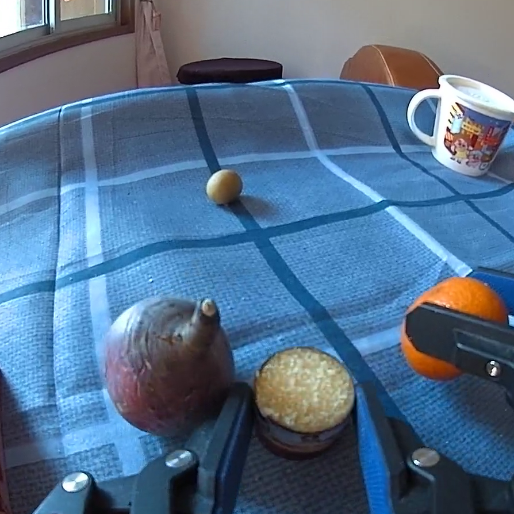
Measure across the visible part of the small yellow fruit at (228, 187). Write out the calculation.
Physical size ~ 2.6 cm
Opposite edges: (206, 187), (242, 187)
Size in pixels = 242 - 206 = 36 px
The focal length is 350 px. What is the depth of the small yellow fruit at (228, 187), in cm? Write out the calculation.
Distance from the camera = focal length * physical size / size in pixels = 350 * 2.6 / 36 = 25.3 cm
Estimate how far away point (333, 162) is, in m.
0.314
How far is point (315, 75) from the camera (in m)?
2.009
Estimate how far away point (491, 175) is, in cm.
36.1
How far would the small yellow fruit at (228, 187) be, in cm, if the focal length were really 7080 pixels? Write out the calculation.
Distance from the camera = focal length * physical size / size in pixels = 7080 * 2.6 / 36 = 511.3 cm
